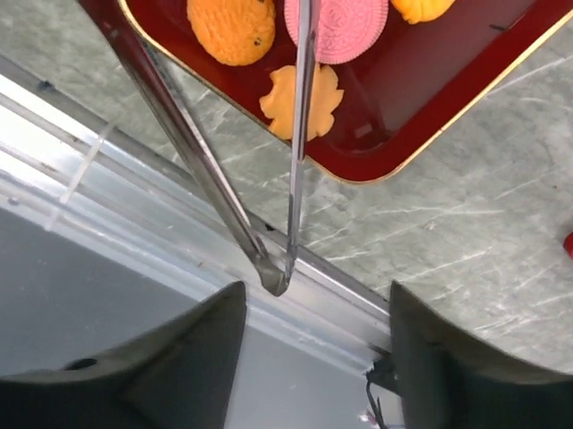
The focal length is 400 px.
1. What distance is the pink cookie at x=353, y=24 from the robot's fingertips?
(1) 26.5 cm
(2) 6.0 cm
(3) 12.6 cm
(3) 12.6 cm
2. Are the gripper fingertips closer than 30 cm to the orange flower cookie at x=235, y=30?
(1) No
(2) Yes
(2) Yes
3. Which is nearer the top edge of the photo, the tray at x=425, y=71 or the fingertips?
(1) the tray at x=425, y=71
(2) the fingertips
(1) the tray at x=425, y=71
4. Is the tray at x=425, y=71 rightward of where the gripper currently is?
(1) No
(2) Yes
(2) Yes
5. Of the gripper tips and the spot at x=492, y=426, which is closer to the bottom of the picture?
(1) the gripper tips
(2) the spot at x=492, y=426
(2) the spot at x=492, y=426
